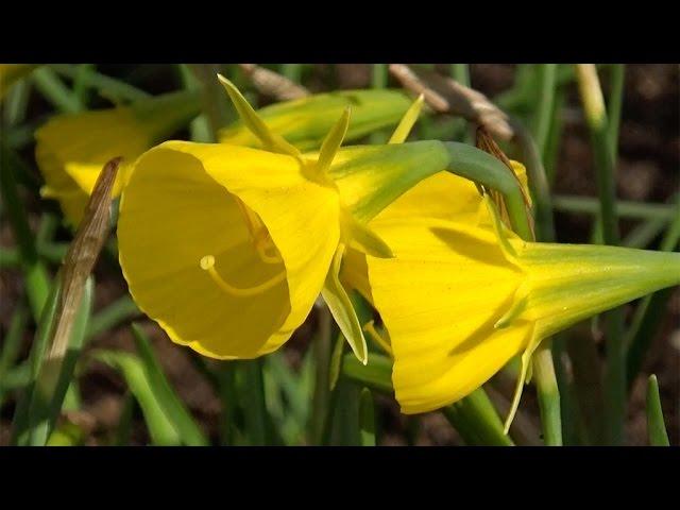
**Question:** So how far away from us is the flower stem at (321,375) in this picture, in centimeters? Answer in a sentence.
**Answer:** From the lens, the flower stem at (321,375) is about 24.5 cm away.

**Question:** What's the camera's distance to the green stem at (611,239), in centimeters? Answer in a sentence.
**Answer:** From the lens, the green stem at (611,239) is about 22.6 cm away.

